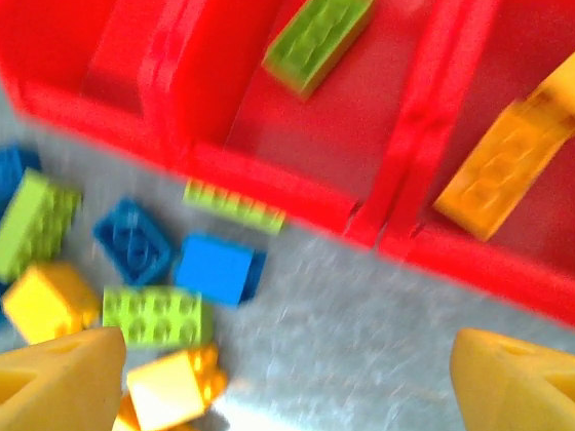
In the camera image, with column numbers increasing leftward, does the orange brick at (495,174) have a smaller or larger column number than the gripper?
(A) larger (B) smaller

B

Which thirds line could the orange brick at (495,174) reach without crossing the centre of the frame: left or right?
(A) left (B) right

B

